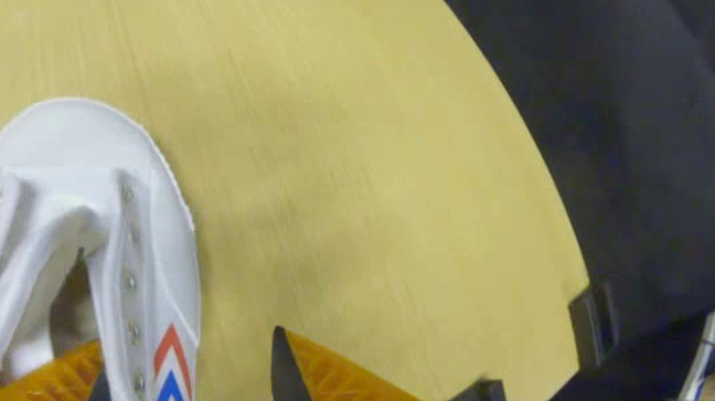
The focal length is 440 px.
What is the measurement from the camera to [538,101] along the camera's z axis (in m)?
0.824

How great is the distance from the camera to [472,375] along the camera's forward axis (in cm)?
26.7

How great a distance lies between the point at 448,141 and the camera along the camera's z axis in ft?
1.060

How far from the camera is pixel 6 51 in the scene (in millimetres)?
174

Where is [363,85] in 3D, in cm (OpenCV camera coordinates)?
(0.7, -9.1, 29.9)

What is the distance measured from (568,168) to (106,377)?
34.68 inches

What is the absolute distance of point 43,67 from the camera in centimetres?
18.5

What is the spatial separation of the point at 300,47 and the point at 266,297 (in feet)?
0.627

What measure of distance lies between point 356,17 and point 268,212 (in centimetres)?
20.5

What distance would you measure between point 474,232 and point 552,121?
0.628m

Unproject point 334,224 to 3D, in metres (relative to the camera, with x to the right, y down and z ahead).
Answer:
(-0.013, 0.016, 0.249)

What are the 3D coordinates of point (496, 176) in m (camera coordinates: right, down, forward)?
(0.114, -0.020, 0.340)

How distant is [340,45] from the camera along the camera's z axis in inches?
11.92

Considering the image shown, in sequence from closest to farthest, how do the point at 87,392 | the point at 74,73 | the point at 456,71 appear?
1. the point at 87,392
2. the point at 74,73
3. the point at 456,71

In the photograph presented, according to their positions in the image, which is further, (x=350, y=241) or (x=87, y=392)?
(x=350, y=241)

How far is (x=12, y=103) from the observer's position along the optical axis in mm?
170

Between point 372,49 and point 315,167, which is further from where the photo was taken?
point 372,49

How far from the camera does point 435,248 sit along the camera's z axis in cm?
28.3

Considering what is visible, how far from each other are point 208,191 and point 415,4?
0.961ft

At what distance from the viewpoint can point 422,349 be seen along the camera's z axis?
0.253 meters

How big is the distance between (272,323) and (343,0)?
0.932 feet

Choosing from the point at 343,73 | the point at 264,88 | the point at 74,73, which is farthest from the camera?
the point at 343,73
